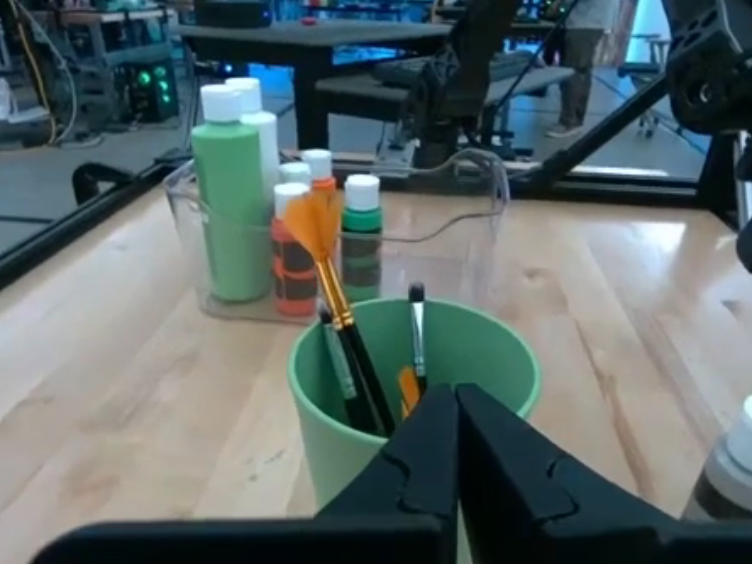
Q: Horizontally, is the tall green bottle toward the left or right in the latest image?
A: left
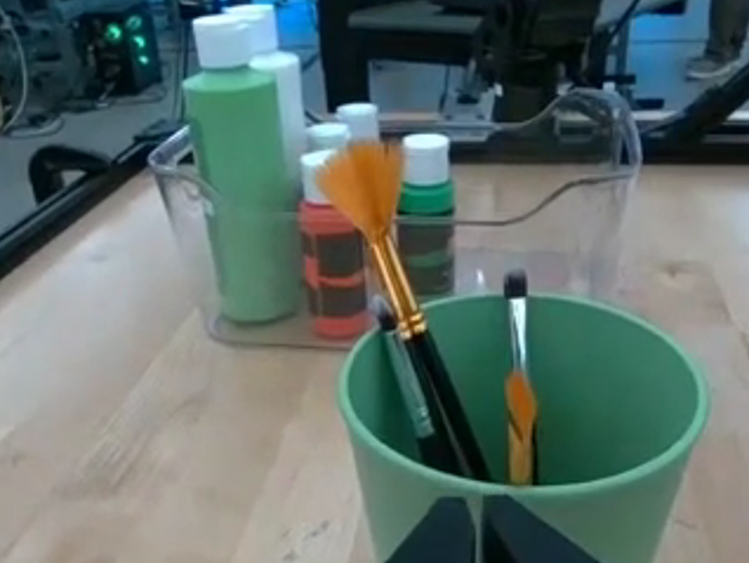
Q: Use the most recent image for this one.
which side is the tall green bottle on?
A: left
